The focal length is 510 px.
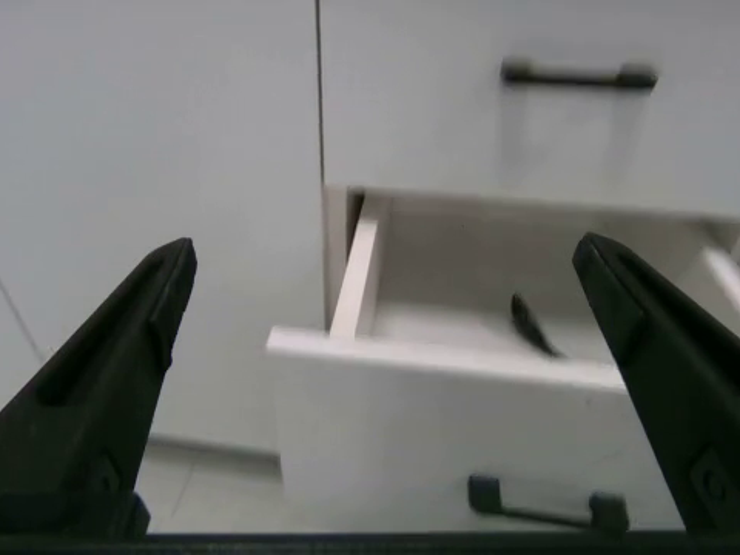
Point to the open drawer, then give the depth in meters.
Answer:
[446, 386], 0.297 meters

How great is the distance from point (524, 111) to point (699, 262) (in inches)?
8.60

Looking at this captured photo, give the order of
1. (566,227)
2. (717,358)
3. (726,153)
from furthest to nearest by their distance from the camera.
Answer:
(566,227), (726,153), (717,358)

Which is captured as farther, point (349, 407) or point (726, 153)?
point (726, 153)

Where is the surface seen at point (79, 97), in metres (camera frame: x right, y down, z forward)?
(-0.242, -0.149, 0.410)

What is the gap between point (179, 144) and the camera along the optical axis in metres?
0.425

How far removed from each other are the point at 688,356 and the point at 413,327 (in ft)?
1.513

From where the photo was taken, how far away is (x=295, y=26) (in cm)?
36.2

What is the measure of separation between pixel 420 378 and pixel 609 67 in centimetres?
25.8

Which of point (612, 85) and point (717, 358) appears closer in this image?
point (717, 358)

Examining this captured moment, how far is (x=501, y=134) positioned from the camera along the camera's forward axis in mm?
396

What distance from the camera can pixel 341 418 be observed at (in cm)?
32.8

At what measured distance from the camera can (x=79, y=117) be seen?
42.1 cm

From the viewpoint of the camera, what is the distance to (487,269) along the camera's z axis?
62.6 centimetres

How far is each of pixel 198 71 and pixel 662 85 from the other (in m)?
0.342

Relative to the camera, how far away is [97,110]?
0.415 m

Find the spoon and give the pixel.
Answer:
(534, 327)

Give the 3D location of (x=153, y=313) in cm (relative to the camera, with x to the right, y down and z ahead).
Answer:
(-4.4, 0.7, 10.1)

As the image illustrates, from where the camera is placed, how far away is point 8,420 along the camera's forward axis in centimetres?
7.3
